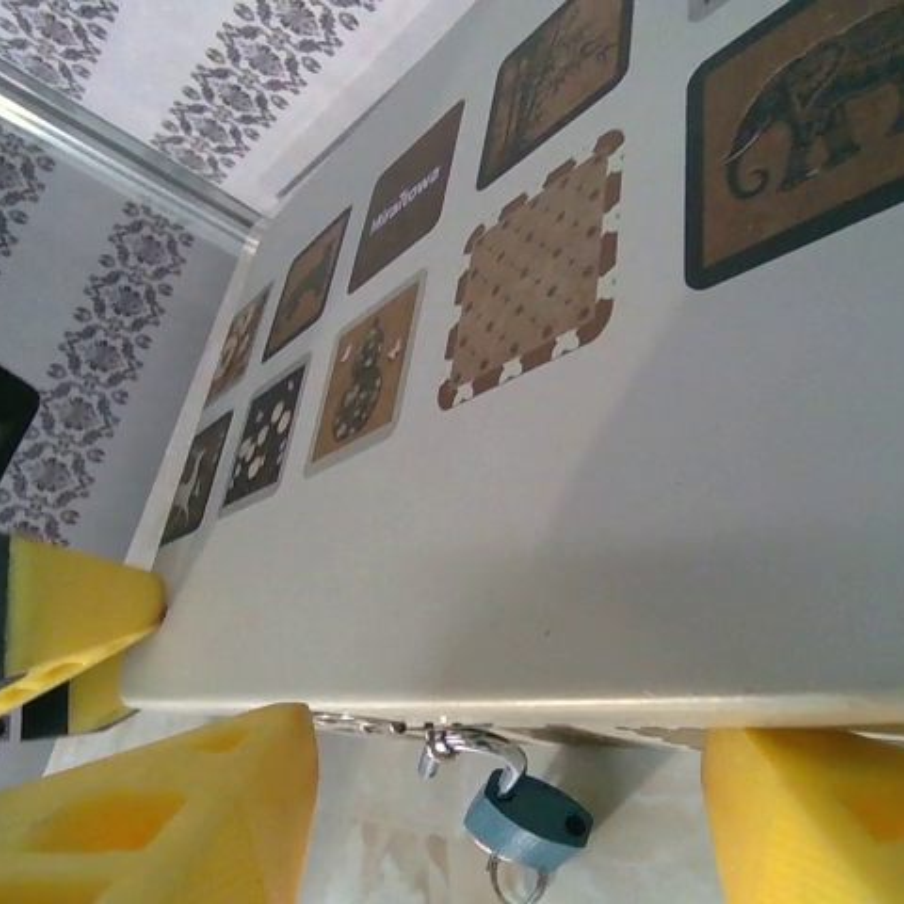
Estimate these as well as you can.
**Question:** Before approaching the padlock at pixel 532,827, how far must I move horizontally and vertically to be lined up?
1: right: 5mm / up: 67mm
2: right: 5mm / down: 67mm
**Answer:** 2

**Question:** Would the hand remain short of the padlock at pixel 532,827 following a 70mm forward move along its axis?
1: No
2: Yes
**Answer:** 1

